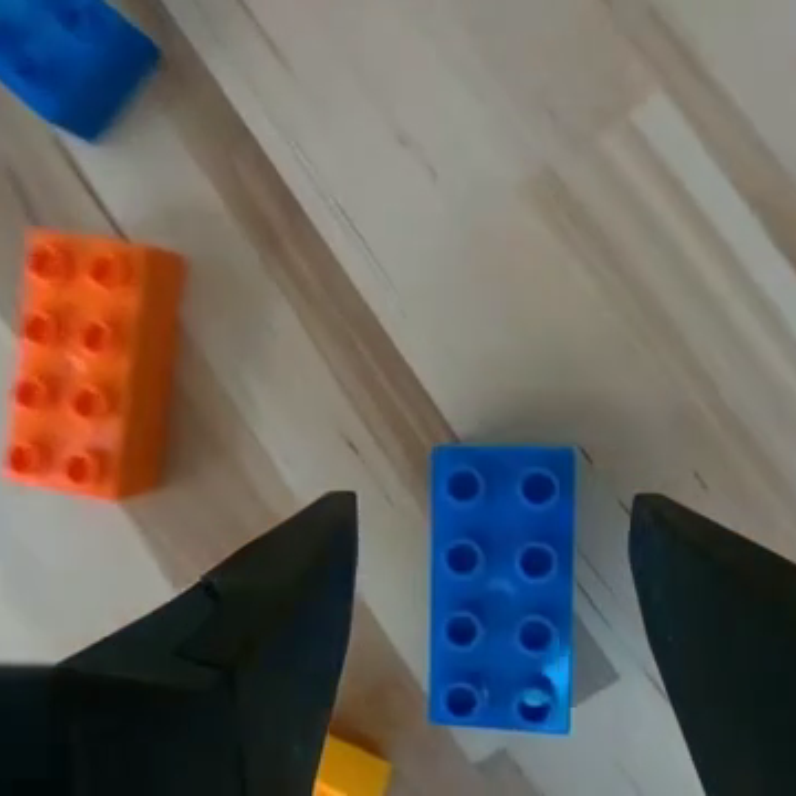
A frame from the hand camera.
forward gap from the jaw tips along the gripper's axis to the orange block @ [91, 363] (centimeters)	6.5
forward gap from the jaw tips along the gripper's axis to the blue block @ [500, 580] (centimeters)	3.4
left-right and up-down from the gripper's centerline to the orange block @ [91, 363] (centimeters)	9.3 to the left, 0.7 up
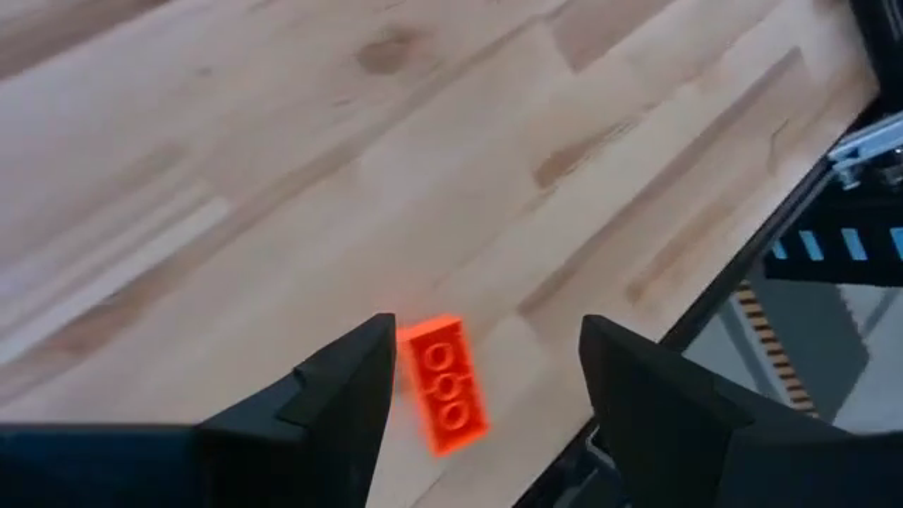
forward gap from the jaw tips along the gripper's axis to the red block (centimeters)	9.6
left-right and up-down from the gripper's centerline to the red block (centimeters)	1.6 to the left, 8.1 down
